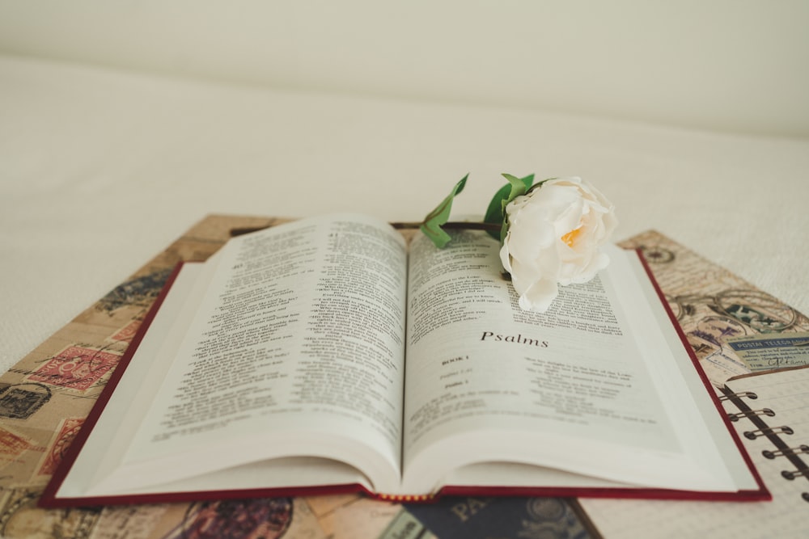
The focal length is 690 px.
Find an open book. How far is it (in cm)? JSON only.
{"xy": [397, 379], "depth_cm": 33.3}
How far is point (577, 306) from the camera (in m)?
0.366
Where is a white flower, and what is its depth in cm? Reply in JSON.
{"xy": [555, 239], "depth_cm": 33.9}
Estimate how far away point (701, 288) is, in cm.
43.4
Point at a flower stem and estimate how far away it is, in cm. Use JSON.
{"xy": [452, 225], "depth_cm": 41.0}
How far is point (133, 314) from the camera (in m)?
0.411
